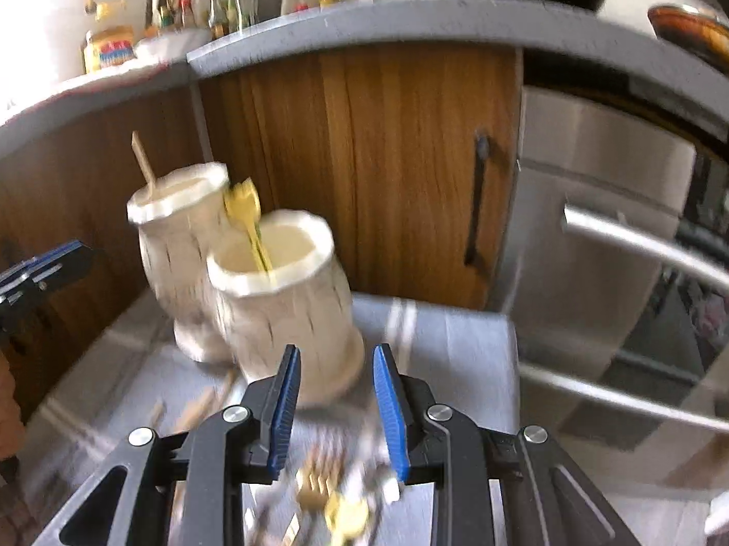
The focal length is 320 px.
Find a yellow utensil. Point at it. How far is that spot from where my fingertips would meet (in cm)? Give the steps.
Where the fingertips would meet: pixel (337, 365), depth ≈ 12.9 cm
Yellow utensil: pixel (242, 204), depth ≈ 20.9 cm
Ahead = object depth - fingertip depth = 20.9 - 12.9 = 8.0 cm
Right of the fingertips ≈ -6.5 cm
Down from the fingertips ≈ -8.7 cm
Straight-line distance = √(ahead² + right² + down²) = √(8.0² + (-6.5)² + (-8.7)²) = 13.5 cm
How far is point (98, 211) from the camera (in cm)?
35.8
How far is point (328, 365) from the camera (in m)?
0.211
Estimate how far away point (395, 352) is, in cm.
26.0
